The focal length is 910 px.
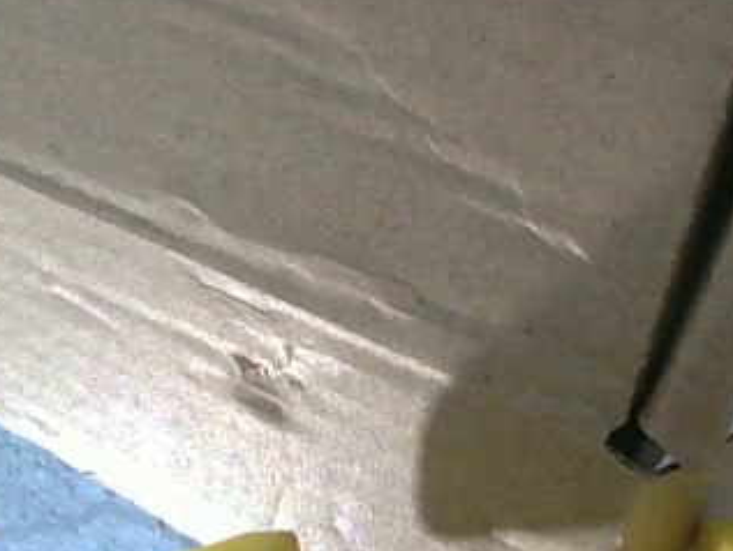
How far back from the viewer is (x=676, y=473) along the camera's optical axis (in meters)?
0.08

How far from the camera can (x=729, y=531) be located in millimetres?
84

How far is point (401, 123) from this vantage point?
86mm

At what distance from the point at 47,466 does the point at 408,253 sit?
12.0 cm

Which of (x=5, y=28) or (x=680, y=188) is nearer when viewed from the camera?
(x=680, y=188)

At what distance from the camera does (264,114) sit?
9.3 centimetres

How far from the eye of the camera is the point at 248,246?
3.78 inches

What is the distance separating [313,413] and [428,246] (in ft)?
0.07

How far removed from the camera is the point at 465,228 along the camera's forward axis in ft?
0.27

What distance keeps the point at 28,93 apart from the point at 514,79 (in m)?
0.06

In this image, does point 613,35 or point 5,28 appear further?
point 5,28

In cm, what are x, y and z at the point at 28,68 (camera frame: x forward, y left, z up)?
(10.8, 3.8, 2.4)

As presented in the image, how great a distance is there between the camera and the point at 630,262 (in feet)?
0.25

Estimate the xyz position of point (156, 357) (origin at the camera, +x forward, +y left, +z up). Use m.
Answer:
(0.106, 0.023, -0.009)

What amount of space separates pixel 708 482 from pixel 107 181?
0.07 m

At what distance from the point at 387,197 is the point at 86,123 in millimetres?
39

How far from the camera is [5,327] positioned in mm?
118

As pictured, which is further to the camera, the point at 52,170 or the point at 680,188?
the point at 52,170

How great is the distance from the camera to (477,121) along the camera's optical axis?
3.23 inches

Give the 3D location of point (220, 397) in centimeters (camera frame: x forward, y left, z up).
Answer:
(10.2, 1.6, -1.3)
